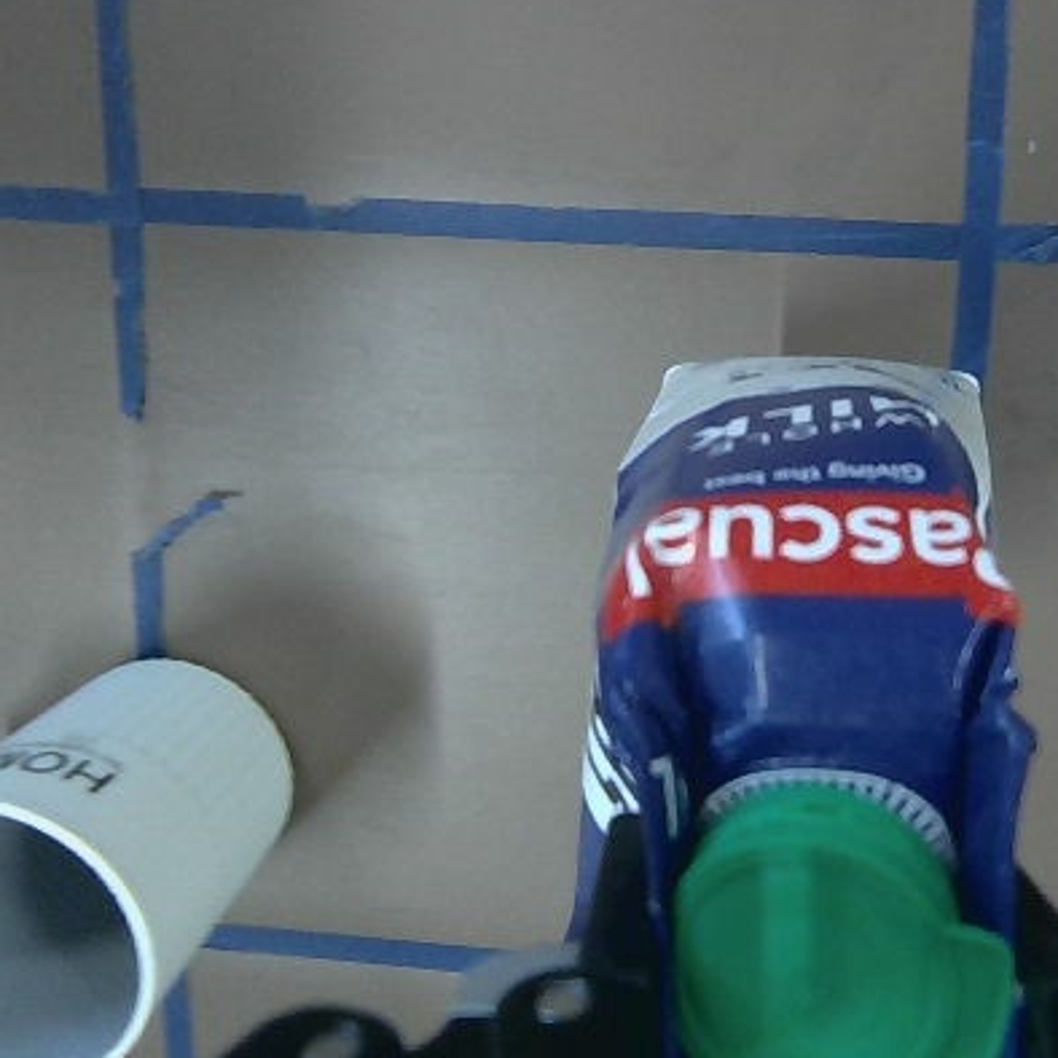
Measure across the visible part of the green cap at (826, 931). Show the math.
Physical size ~ 2.9 cm
Opposite edges: (678, 931), (981, 931)
Size in the image = 981 - 678 = 303 px
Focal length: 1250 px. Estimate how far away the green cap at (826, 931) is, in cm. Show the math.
Depth = focal length * physical size / size in the image = 1250 * 2.9 / 303 = 12.0 cm
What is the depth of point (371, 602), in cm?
38.2
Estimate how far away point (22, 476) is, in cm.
38.3
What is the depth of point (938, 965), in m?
0.12
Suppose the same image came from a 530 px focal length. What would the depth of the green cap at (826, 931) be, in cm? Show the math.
Depth = focal length * physical size / size in the image = 530 * 2.9 / 303 = 5.1 cm
